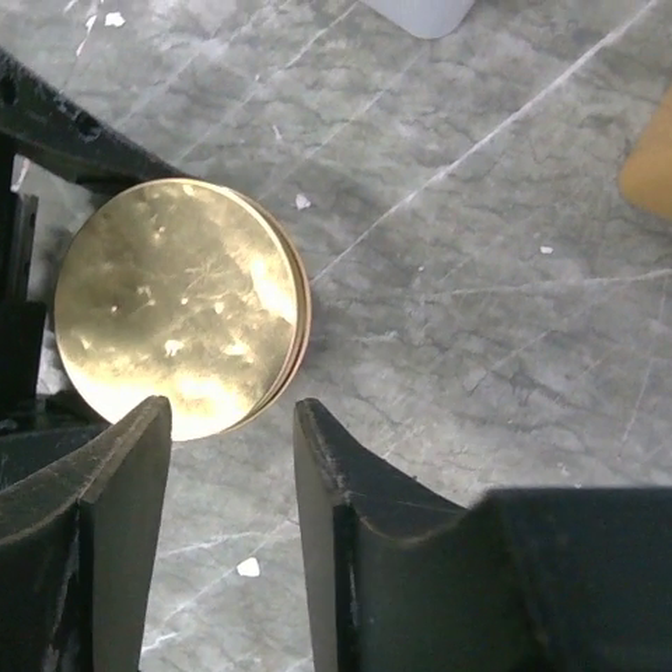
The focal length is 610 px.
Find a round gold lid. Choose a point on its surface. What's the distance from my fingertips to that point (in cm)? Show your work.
Where the fingertips would meet: at (231, 409), depth ~ 14.9 cm
Round gold lid: at (179, 301), depth ~ 18.9 cm
Forward = object depth - fingertip depth = 18.9 - 14.9 = 4.0 cm
Right of the fingertips ~ -1.7 cm
Down from the fingertips ~ -2.8 cm
Straight-line distance = sqrt(forward**2 + right**2 + down**2) = sqrt(4.0**2 + (-1.7)**2 + (-2.8)**2) = 5.2 cm
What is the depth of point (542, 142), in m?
0.23
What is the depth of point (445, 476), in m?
0.25
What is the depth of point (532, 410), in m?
0.24
